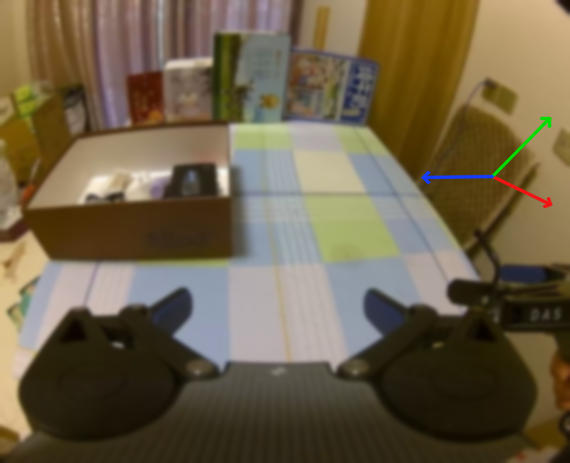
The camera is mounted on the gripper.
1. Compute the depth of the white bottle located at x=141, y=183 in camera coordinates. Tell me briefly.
0.46 m or so.
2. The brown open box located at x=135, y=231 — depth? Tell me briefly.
About 0.33 m.
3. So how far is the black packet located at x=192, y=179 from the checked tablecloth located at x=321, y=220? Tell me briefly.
About 0.24 m apart.
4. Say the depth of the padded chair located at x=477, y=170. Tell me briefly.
0.75 m or so.
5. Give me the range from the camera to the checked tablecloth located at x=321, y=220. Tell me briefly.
Somewhere near 0.48 m.
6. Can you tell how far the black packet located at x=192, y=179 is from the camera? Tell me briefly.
0.42 m or so.
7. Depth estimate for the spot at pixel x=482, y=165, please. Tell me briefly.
Maybe 0.73 m.
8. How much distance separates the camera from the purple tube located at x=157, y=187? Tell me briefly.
About 0.43 m.
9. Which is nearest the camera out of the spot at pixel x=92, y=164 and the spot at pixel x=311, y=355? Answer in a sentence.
The closer one is the spot at pixel x=311, y=355.
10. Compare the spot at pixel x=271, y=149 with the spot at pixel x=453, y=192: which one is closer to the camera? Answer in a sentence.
The spot at pixel x=271, y=149 is closer.
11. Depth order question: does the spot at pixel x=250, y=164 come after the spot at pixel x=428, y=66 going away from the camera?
no
